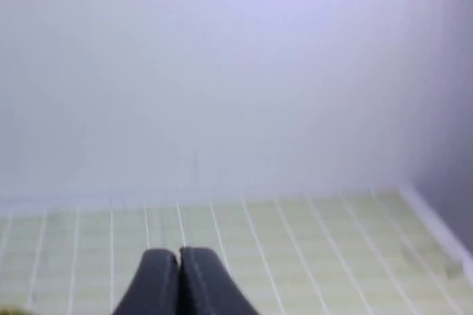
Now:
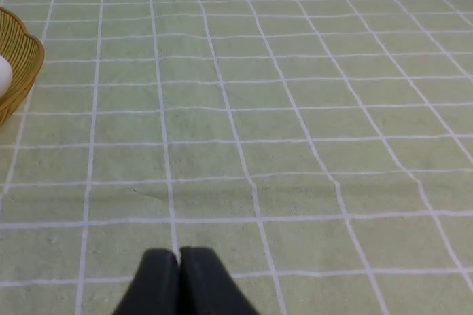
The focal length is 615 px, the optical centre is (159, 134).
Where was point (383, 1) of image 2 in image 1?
[336, 268]
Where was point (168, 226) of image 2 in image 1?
out of view
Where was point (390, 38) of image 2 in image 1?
[340, 314]
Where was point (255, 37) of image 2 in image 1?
out of view
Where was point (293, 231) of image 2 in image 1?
out of view
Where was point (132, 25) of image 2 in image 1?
hidden
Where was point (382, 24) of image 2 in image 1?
[335, 298]
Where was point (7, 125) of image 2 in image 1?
out of view
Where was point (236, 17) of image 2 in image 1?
hidden
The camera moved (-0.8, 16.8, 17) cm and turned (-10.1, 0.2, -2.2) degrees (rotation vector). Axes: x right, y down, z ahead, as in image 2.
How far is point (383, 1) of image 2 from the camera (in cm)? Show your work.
Match in image 1: (336, 268)
Lens distortion: small
With the camera's turn undone = (336, 268) rotated by (10.1, -0.2, 2.2) degrees = (327, 164)
Disparity in y = 164 - 1 = 163 px
Pixels from centre = 164 - 134 = 30 px
Depth = (focal length * move down - pixels from centre * move ahead) / disparity = (615 * 16.8 - 30 * 17) / 163 = (10332 - 510) / 163 = 9822 / 163 = 60.3 cm
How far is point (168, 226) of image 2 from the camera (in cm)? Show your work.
Match in image 1: out of view, so can't triangulate
Depth by eye: about 34.1 cm
